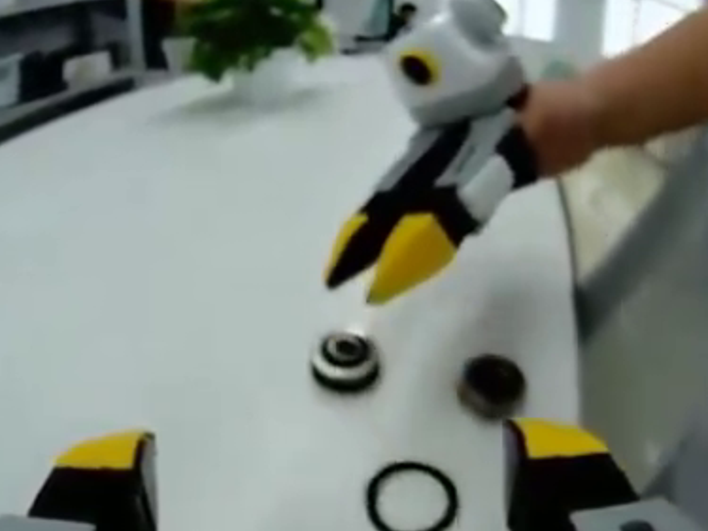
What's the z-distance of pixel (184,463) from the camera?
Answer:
Maybe 18.5 centimetres.
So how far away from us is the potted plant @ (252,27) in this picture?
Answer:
The depth is 67.8 centimetres.
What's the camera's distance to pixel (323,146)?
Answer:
58.7 centimetres or so.
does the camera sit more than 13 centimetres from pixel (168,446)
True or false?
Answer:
true
